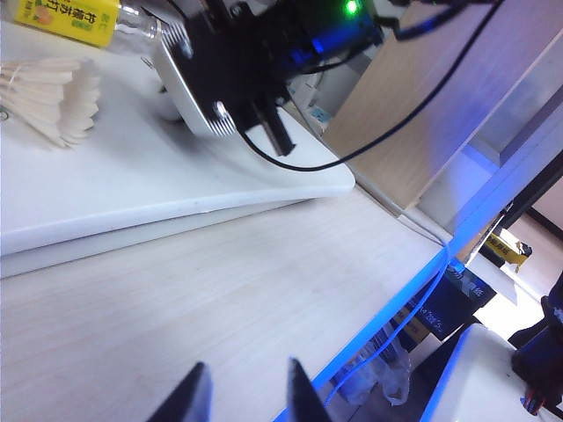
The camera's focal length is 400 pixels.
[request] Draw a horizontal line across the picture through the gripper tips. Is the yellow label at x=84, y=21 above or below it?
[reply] In the picture, the yellow label at x=84, y=21 is above the gripper tips.
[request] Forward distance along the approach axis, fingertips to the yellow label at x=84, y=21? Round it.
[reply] 37 cm more.
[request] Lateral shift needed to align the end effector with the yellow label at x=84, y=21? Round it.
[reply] Should be 19 cm to the left.
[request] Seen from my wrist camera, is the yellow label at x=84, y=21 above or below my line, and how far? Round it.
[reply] A correction of 5 cm up.
